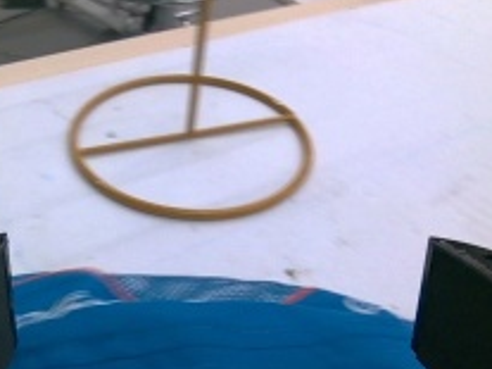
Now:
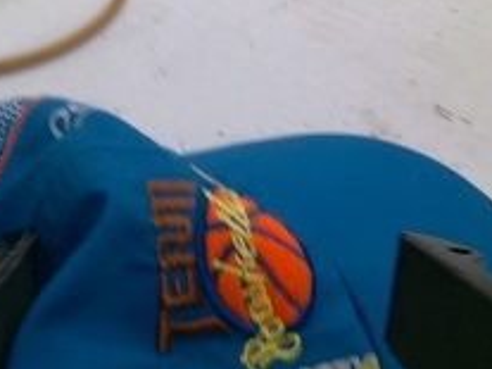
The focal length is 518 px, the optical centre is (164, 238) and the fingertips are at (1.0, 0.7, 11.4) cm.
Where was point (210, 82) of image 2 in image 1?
[383, 258]
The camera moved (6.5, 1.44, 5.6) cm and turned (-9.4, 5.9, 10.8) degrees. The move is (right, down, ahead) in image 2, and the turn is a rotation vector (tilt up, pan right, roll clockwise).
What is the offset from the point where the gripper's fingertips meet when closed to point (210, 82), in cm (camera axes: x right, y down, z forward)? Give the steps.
Same point in image 1: (383, 258)
Lens distortion: small
Without the rotation = (383, 258) rotated by (9.4, -5.9, -10.8) degrees = (317, 138)
Disparity in x = 317 - 210 = 107 px
Pixels from centre = 317 - 164 = 153 px
Depth = (focal length * move right - pixels from centre * move ahead) / disparity = (518 * 6.5 - 153 * 5.6) / 107 = (3367 - 856.8) / 107 = 2510.2 / 107 = 23.5 cm
Right of the camera = (x - centre x) * depth / focal length = (210 - 164) * 23.5 / 518 = 2.1 cm
Down from the camera = (y - centre y) * depth / focal length = (82 - 238) * 23.5 / 518 = -7.1 cm
Offset = (right, down, depth) - fingertips = (2.1, -7.1, 23.5) - (1.0, 0.7, 11.4) = (1.1, -7.8, 12.1) cm
Between the fingers? no
